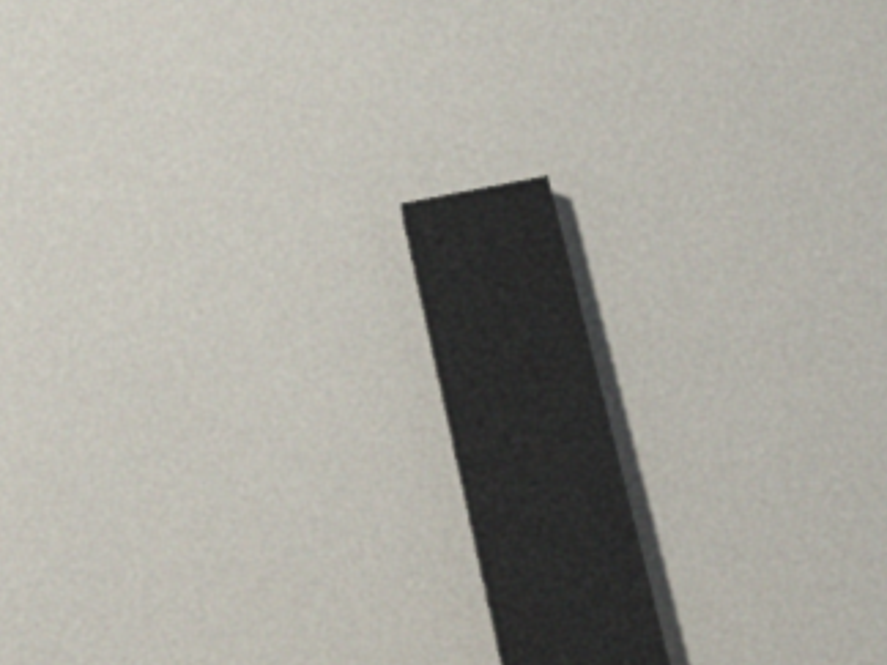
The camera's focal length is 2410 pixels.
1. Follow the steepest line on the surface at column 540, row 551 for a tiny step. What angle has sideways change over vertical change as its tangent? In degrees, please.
90°.
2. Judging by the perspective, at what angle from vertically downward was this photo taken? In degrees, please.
25°.
